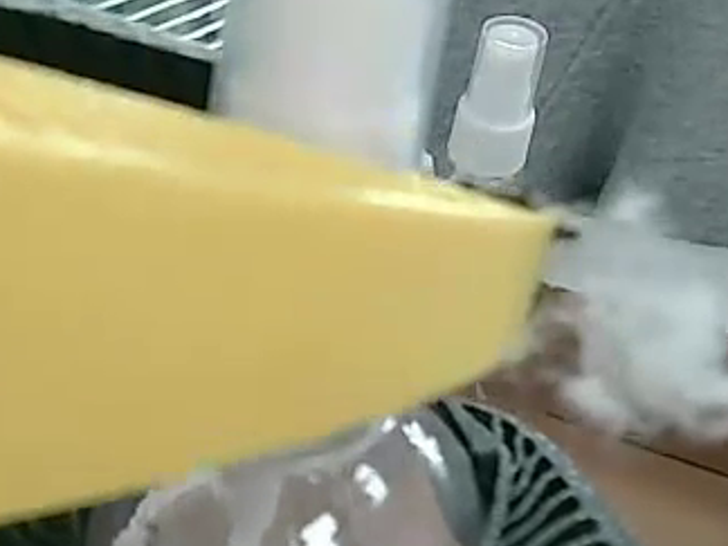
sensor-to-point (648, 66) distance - 44.7 centimeters.
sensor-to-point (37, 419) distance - 6.2 centimeters.
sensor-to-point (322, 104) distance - 9.0 centimeters.
